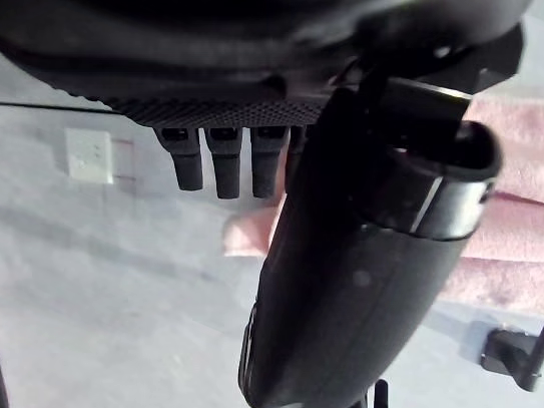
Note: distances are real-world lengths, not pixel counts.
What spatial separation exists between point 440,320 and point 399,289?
417mm

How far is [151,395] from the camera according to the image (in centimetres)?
59.7

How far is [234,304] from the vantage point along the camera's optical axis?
48.7 cm

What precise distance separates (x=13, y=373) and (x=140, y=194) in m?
0.67

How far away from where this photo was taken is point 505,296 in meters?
0.29

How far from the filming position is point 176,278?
505mm

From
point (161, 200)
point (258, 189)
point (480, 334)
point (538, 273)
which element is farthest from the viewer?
point (161, 200)

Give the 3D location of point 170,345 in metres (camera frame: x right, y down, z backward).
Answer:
(-0.189, 0.262, -0.549)

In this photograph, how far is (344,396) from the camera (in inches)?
2.67

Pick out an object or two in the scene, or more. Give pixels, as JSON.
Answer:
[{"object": "towel", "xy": [527, 230]}]

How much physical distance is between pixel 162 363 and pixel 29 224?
14.61 inches

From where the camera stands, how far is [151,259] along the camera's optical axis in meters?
0.51

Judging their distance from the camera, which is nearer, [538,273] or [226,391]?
[538,273]

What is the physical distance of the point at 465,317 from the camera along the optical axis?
1.259 feet

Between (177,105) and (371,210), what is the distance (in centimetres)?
6.0

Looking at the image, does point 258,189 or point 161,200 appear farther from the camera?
point 161,200

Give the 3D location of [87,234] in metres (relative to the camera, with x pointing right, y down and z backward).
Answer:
(-0.333, 0.055, -0.543)

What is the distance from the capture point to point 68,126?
1.637 ft
